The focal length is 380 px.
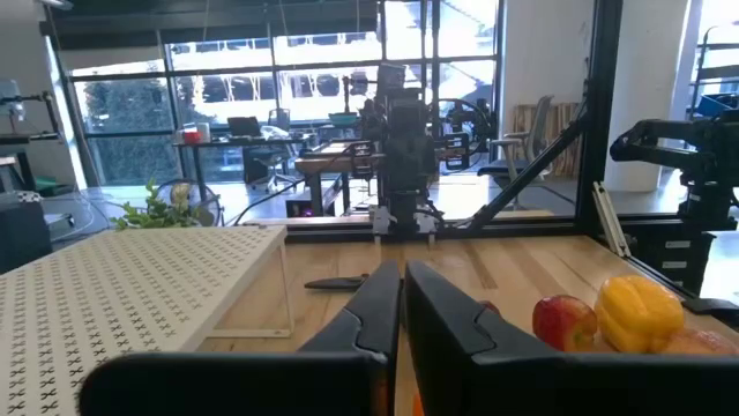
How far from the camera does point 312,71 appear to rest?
3.717 metres

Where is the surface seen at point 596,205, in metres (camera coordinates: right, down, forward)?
(0.422, -0.013, 0.700)

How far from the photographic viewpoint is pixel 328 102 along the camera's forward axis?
3.767m

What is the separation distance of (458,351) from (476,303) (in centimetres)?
1.8

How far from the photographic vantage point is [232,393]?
35 millimetres

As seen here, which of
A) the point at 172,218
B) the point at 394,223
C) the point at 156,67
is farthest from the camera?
the point at 156,67

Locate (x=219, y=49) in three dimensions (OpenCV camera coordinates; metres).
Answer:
(-1.546, -1.653, 3.779)

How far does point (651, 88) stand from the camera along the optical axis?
3.493 meters

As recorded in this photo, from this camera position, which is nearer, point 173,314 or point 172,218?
point 173,314

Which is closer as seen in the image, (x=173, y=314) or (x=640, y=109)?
(x=173, y=314)

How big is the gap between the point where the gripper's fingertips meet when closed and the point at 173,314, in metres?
0.197

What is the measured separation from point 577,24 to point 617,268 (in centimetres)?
398.8

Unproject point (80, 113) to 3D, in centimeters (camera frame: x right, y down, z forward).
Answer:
(-309.5, -103.9, 392.6)

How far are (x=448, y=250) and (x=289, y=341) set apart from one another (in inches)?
14.13

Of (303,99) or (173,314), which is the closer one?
(173,314)

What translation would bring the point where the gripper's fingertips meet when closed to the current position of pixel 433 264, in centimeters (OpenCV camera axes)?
(9.5, 7.0, 53.0)

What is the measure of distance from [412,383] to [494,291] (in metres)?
0.223

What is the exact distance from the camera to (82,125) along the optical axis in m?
3.943

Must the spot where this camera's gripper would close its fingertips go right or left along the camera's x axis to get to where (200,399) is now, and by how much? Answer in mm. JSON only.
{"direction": "left", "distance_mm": 26}

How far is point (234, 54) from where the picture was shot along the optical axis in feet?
12.401

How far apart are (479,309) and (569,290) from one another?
20.77 inches

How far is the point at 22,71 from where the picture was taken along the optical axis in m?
3.620

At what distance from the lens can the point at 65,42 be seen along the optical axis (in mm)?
3807

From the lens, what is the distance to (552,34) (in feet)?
12.065

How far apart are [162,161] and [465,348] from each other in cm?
459.8

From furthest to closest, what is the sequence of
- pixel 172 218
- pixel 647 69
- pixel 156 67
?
1. pixel 156 67
2. pixel 647 69
3. pixel 172 218

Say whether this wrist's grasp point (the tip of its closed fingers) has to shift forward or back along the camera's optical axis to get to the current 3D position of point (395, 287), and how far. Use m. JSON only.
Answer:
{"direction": "back", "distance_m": 0.025}
